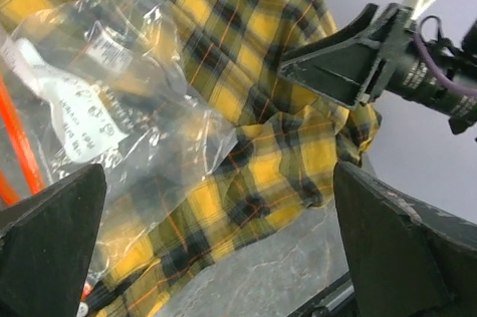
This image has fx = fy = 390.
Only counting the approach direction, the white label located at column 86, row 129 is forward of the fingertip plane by 11.8cm.
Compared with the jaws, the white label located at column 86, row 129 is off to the left.
